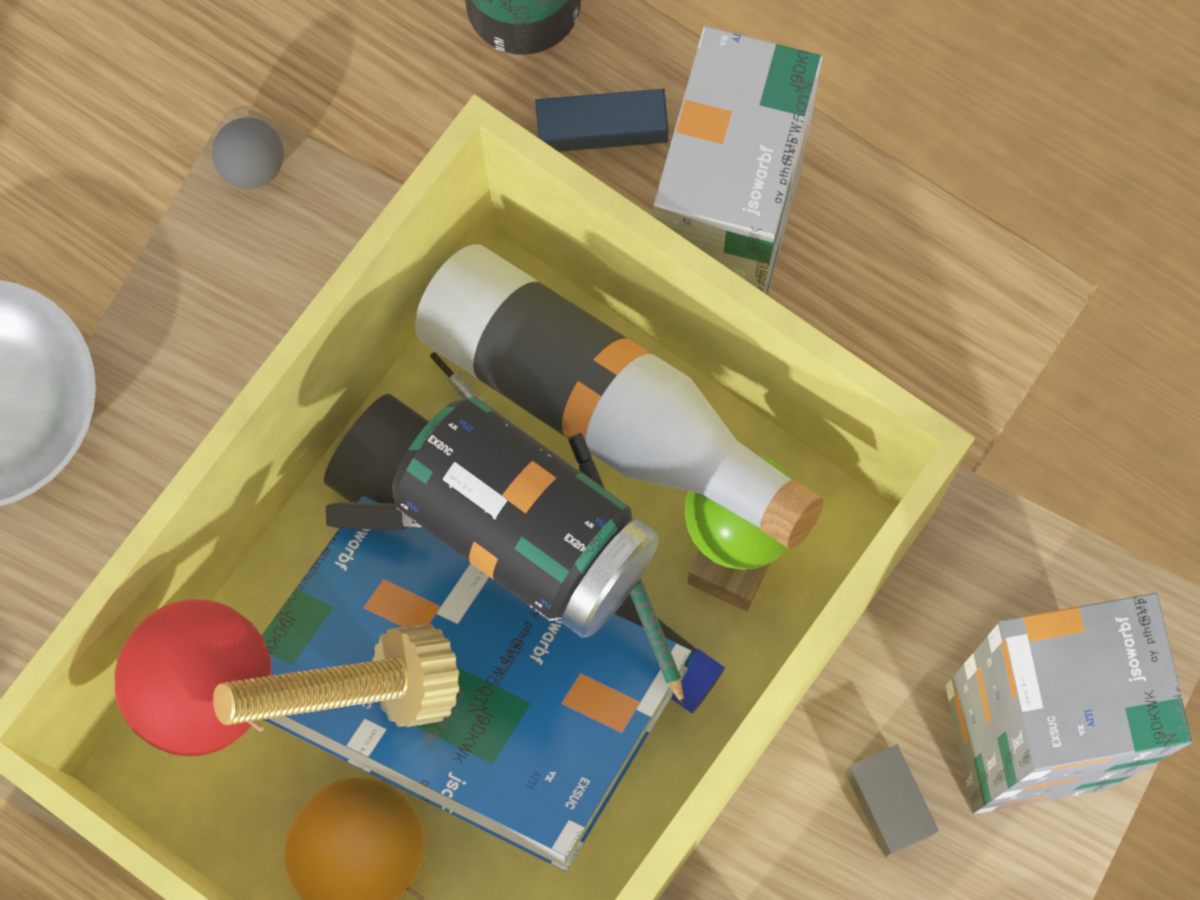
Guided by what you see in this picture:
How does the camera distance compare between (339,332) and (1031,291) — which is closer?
(339,332)

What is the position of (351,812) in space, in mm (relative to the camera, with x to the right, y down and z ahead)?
(-125, 182, 1275)

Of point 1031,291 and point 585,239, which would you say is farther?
point 1031,291

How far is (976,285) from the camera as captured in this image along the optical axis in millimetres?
1411

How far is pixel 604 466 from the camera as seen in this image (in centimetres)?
138.6

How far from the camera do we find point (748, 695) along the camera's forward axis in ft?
4.448

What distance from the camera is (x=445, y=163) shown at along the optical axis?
1.251m

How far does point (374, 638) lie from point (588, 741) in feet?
0.400

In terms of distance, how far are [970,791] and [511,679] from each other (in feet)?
0.848

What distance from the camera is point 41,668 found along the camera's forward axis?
1196 millimetres

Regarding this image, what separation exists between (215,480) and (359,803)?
0.595 feet

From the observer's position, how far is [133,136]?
1.438m

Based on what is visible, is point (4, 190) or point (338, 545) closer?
point (338, 545)

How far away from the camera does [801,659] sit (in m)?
1.192

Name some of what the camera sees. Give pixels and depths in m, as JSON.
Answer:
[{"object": "ball", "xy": [247, 153], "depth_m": 1.393}, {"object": "block", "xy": [603, 120], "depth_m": 1.416}]

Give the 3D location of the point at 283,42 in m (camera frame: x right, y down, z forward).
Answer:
(-0.181, -0.233, 1.450)

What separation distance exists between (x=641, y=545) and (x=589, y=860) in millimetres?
218

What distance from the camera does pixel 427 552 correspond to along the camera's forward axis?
1.307 m
